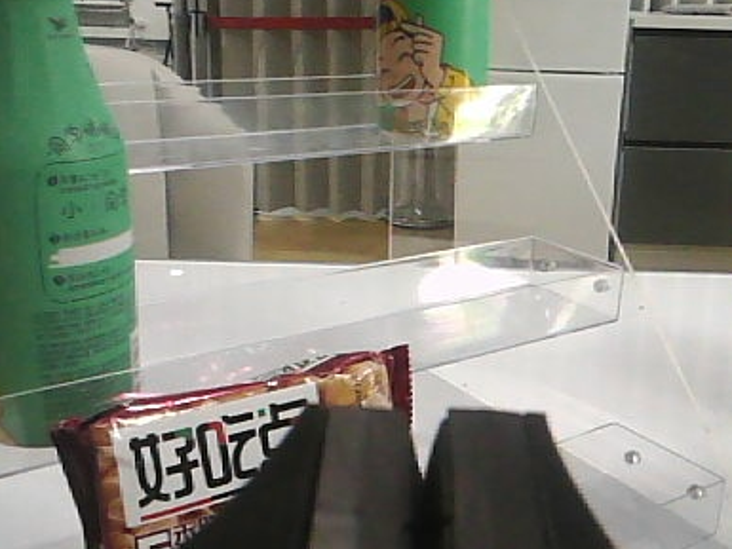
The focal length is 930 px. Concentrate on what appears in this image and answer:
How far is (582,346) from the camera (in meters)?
0.748

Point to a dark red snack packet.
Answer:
(223, 451)

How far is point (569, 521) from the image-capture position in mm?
91

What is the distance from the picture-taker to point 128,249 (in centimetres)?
37.4

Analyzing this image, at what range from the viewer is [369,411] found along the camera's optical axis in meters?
0.113

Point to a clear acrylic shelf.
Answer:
(386, 308)

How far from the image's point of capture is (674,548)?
0.478 metres

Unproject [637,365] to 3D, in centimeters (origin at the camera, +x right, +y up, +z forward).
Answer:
(21.0, -7.1, 70.9)

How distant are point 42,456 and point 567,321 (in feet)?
0.887

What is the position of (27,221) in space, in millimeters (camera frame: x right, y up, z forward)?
(-120, 19, 341)

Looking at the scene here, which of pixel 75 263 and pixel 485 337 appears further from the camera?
pixel 485 337

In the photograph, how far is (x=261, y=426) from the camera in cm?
35.7

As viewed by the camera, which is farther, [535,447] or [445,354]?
[445,354]

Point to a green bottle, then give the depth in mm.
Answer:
(37,173), 338 mm

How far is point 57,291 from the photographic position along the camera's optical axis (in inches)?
13.87

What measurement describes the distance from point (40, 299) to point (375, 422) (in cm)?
26.9

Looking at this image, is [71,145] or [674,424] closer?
[71,145]

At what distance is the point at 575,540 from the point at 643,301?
79.8cm

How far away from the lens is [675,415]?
62.6 centimetres
